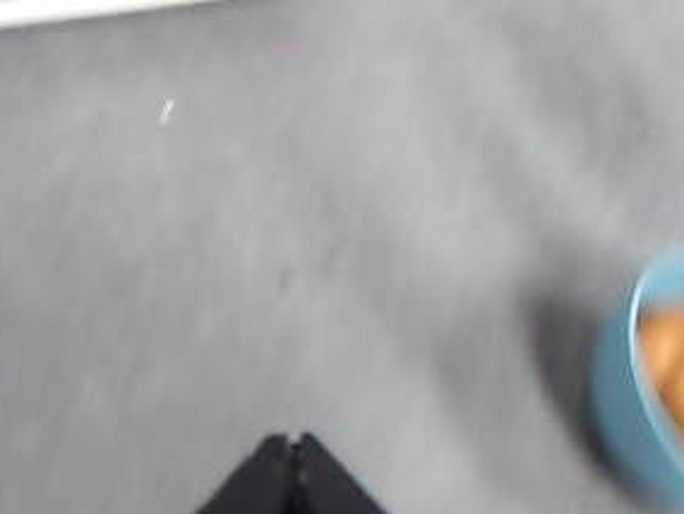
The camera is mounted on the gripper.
In this photo, of the spot at (618, 500) and the spot at (642, 90), the more distant one is the spot at (642, 90).
The depth of the spot at (106, 195) is 16.8 in.
The spot at (675, 270) sits 19.9 in from the camera.
In camera coordinates, the spot at (267, 166) has a depth of 18.7 in.
The depth of the spot at (442, 347) is 18.8 in.
A string stretched from the spot at (106, 195) to the spot at (267, 166) would measure 3.1 in.
The estimated depth of the spot at (334, 169) from the camera is 19.4 in.
